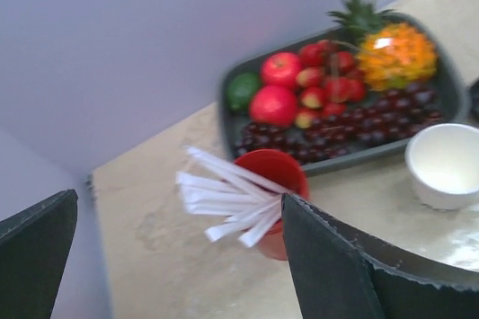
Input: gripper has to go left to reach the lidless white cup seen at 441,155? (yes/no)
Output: no
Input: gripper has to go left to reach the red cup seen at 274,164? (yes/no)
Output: no
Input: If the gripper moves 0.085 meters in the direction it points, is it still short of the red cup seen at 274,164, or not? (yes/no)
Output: yes
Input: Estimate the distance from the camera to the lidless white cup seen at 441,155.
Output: Roughly 0.423 meters from the viewpoint.
